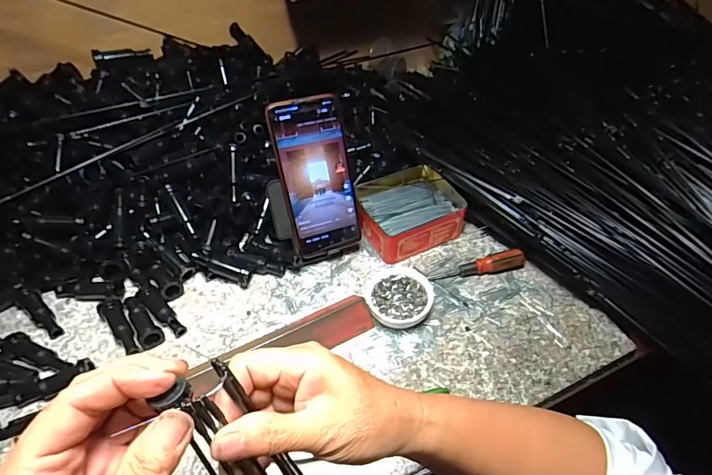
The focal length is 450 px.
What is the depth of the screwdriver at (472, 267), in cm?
53.6
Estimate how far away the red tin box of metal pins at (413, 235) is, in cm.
57.3
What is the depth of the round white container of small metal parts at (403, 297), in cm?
50.1
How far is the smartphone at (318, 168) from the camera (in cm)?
48.7
